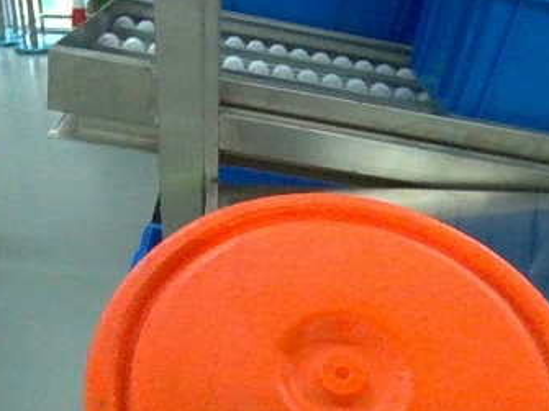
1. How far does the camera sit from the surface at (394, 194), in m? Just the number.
0.737
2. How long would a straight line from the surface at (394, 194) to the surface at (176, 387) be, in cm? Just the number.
68.9
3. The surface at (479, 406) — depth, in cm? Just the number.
6.4
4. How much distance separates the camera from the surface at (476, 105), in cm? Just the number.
83.4
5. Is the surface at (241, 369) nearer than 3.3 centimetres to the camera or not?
no
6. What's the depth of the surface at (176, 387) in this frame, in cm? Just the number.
6.2
